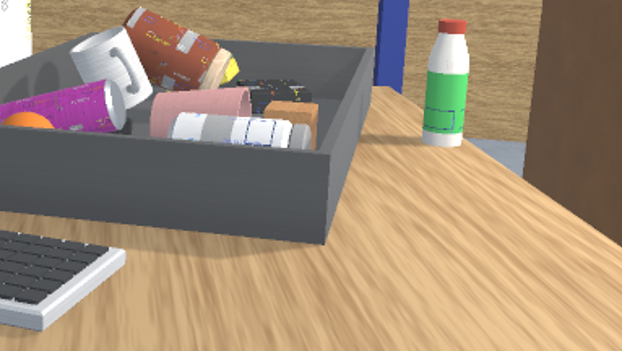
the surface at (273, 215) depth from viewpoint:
0.810 m.
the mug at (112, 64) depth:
1.088 m.
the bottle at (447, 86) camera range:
1.142 m.
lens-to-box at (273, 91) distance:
1.269 m.
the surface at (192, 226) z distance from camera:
0.821 m.
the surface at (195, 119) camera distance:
0.911 m.
